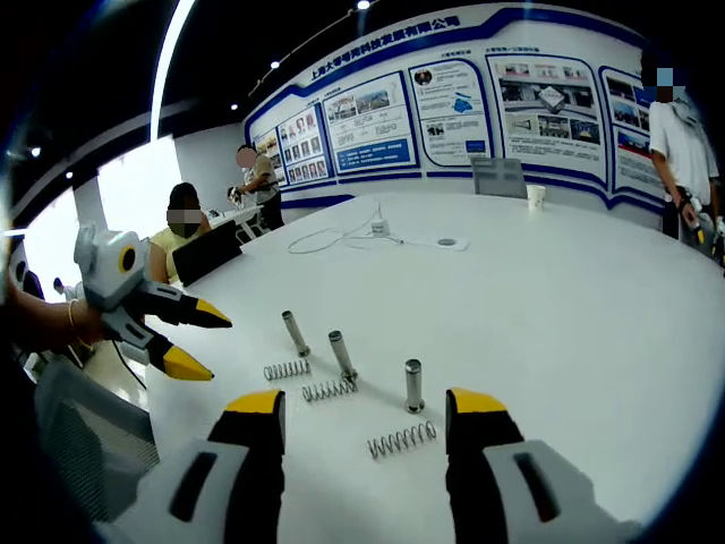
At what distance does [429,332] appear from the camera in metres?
0.262

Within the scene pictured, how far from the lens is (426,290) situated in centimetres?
33.9

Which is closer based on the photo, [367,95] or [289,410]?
[289,410]

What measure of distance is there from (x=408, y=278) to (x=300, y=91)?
11.486ft

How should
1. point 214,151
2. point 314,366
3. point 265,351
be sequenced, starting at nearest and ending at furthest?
point 314,366
point 265,351
point 214,151

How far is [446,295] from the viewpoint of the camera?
319mm

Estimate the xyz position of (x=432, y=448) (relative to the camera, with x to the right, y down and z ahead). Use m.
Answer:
(0.050, 0.128, 0.144)

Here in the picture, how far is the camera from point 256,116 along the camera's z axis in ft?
10.701

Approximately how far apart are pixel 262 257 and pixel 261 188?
196.6 cm

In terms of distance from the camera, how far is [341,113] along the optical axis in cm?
232.8

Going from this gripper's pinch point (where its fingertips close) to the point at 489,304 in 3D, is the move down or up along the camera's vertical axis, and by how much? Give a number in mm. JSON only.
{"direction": "up", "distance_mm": 30}

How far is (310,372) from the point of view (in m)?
0.237

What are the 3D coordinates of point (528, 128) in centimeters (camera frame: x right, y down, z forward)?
(130.1, -122.2, 129.0)

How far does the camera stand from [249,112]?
3.333 meters

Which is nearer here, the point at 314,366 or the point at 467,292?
the point at 314,366

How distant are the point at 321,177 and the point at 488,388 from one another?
337.2 cm

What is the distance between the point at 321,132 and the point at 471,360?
127.91 inches

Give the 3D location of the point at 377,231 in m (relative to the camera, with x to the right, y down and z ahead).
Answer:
(0.026, -0.116, 0.560)

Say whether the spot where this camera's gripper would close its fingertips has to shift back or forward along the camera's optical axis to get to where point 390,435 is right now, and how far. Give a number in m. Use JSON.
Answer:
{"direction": "forward", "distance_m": 0.029}

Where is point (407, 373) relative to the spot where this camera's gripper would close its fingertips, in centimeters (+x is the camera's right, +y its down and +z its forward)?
(2.4, 0.3, 3.0)

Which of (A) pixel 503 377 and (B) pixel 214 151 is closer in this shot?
(A) pixel 503 377

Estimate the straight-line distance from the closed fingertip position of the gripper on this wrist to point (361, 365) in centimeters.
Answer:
11.4

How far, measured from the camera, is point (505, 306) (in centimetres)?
27.1

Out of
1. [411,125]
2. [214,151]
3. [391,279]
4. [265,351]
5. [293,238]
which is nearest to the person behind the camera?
[265,351]

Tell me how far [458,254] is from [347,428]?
364 mm

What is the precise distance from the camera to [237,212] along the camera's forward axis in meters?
2.143

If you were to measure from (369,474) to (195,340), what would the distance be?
341 millimetres
